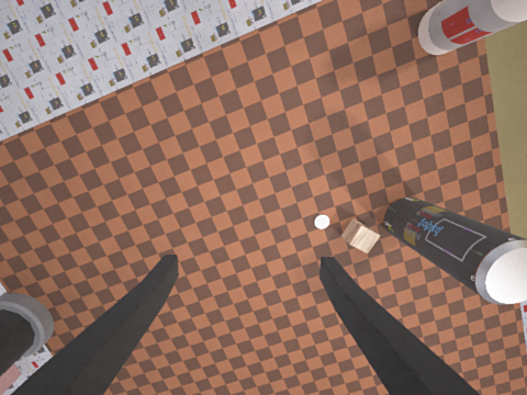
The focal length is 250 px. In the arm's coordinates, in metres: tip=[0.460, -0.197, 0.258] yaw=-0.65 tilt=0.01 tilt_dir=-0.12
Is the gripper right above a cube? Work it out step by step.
Cube: at (360, 236)
Where the gripper would land: (247, 188)
Error right in the image ~ 0.131 m
Error up in the image ~ -0.050 m
Image right, in the arm's axes = (cos(yaw), sin(yaw)) = (cos(-0.65), sin(-0.65)) = (0.796, -0.605)
Image up, in the arm's axes = (-sin(yaw), cos(yaw)) = (0.605, 0.796)
Move = error right * image right + error up * image up = 0.131 * (0.796, -0.605) + (-0.050) * (0.605, 0.796) = (0.074, -0.119) m
Target = tip + move = (0.460, -0.197) + (0.074, -0.119) = (0.534, -0.316) m
Length of the move = sqrt(0.074**2 + (-0.119)**2) = 0.140 m
Lined up (within 0.02 m)? 0.140 >= 0.02, so no
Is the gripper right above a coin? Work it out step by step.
Coin: at (322, 222)
Where the gripper would land: (247, 188)
Error right in the image ~ 0.093 m
Error up in the image ~ -0.041 m
Image right, in the arm's axes = (cos(yaw), sin(yaw)) = (cos(-0.65), sin(-0.65)) = (0.796, -0.605)
Image up, in the arm's axes = (-sin(yaw), cos(yaw)) = (0.605, 0.796)
Move = error right * image right + error up * image up = 0.093 * (0.796, -0.605) + (-0.041) * (0.605, 0.796) = (0.049, -0.089) m
Target = tip + move = (0.460, -0.197) + (0.049, -0.089) = (0.509, -0.286) m
Length of the move = sqrt(0.049**2 + (-0.089)**2) = 0.102 m
Lined up (within 0.02 m)? 0.102 >= 0.02, so no
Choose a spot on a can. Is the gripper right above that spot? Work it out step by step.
Can: at (471, 250)
Where the gripper would land: (247, 188)
Error right in the image ~ 0.171 m
Error up in the image ~ -0.021 m
Image right, in the arm's axes = (cos(yaw), sin(yaw)) = (cos(-0.65), sin(-0.65)) = (0.796, -0.605)
Image up, in the arm's axes = (-sin(yaw), cos(yaw)) = (0.605, 0.796)
Move = error right * image right + error up * image up = 0.171 * (0.796, -0.605) + (-0.021) * (0.605, 0.796) = (0.123, -0.120) m
Target = tip + move = (0.460, -0.197) + (0.123, -0.120) = (0.583, -0.317) m
Length of the move = sqrt(0.123**2 + (-0.120)**2) = 0.172 m
Lined up (within 0.02 m)? 0.172 >= 0.02, so no
